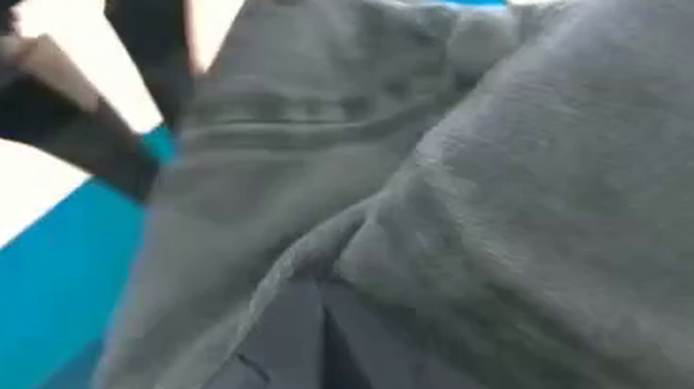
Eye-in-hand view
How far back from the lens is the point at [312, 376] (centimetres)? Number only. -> 6.9
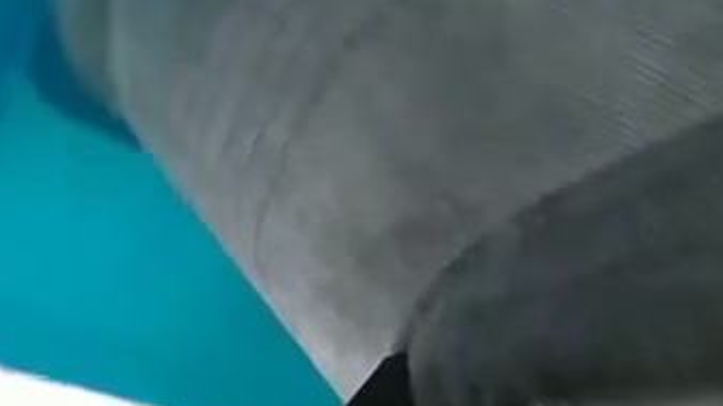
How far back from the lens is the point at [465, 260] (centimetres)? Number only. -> 9.3
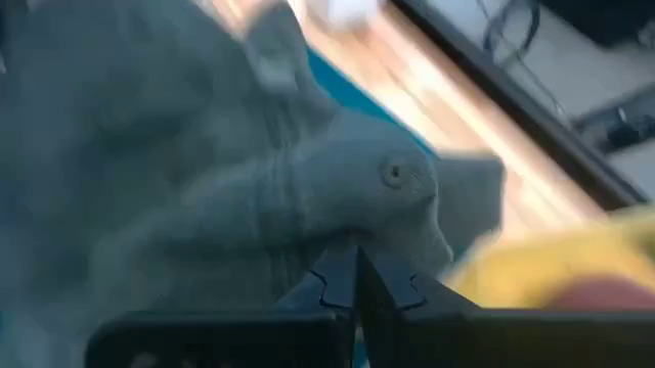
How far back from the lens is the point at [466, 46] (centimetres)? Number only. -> 32.6
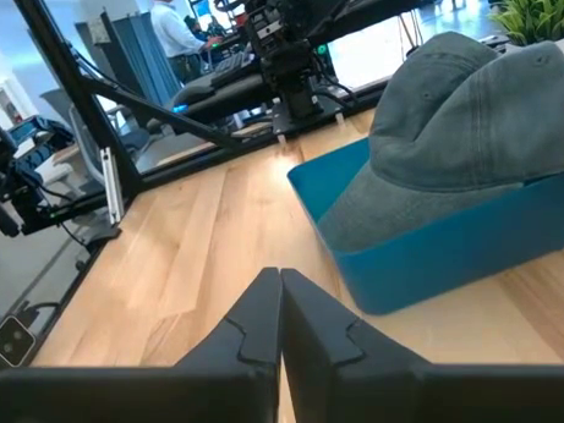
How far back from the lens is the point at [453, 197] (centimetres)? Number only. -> 29.7
